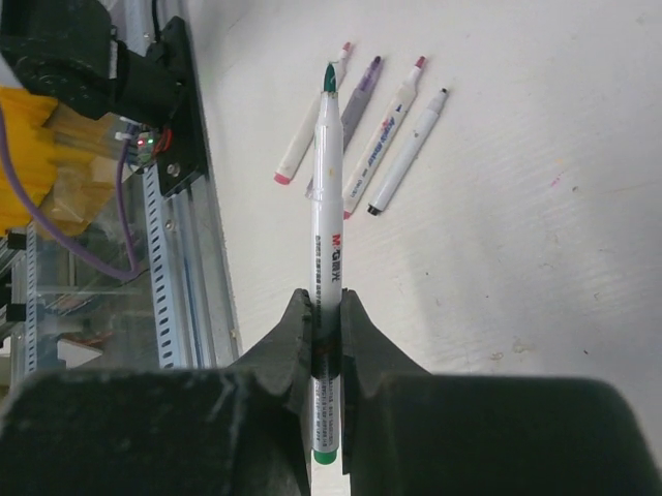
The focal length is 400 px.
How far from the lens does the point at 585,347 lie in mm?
182

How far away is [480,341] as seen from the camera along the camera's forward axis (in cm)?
21.1

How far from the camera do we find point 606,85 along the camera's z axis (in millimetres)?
189

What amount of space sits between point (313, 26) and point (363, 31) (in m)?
0.05

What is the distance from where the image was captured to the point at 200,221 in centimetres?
37.8

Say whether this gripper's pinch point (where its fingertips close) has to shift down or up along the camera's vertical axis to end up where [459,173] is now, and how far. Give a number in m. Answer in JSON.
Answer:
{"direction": "up", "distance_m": 0.062}

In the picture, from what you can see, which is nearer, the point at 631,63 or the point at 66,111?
the point at 631,63

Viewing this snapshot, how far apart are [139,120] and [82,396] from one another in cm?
42.9

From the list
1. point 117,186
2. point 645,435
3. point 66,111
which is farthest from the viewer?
point 66,111

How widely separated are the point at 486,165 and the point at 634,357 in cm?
11.3

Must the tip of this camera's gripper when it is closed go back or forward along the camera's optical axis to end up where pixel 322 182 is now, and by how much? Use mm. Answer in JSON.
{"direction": "back", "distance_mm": 38}

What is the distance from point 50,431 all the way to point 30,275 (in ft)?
2.54

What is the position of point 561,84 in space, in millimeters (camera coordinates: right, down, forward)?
(115, -84, 201)

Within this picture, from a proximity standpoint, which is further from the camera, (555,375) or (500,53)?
(500,53)

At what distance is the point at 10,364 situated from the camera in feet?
2.17

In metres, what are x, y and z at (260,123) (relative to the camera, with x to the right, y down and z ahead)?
(-0.061, -0.107, 0.337)

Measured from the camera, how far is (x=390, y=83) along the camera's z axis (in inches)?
10.34

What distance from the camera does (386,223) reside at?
0.25m

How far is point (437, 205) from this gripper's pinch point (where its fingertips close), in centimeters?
11.4

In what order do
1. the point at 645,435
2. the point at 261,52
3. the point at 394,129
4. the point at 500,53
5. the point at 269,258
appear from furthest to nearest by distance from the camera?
the point at 261,52 > the point at 269,258 > the point at 394,129 > the point at 500,53 > the point at 645,435

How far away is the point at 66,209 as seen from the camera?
23.46 inches

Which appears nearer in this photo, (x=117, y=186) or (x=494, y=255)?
(x=494, y=255)

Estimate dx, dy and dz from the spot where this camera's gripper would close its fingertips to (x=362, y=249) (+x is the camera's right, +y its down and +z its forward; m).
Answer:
(0.021, -0.019, 0.112)

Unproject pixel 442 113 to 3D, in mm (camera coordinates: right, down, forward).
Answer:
(65, -82, 239)

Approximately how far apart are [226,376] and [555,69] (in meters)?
0.23

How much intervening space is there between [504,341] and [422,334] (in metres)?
0.04

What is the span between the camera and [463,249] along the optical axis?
8.72 inches
